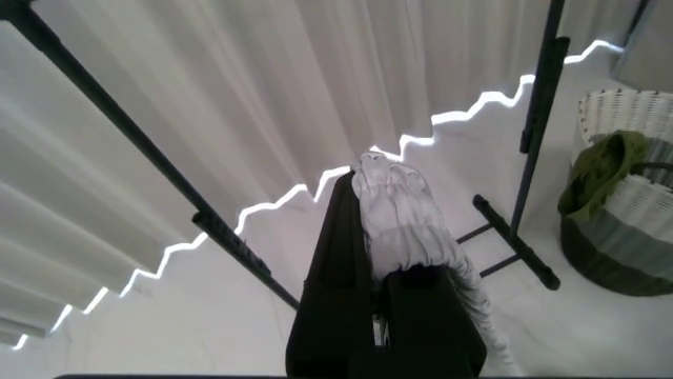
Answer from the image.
Where along the depth axis is pixel [640, 258], counting from the camera (m)? Number only.

0.85

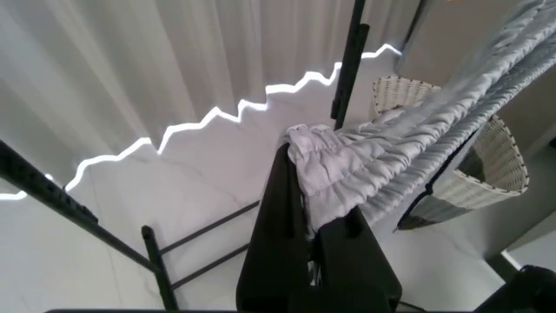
Where along the depth axis is pixel [413, 59], counting from the camera (m)? Number only.

1.58

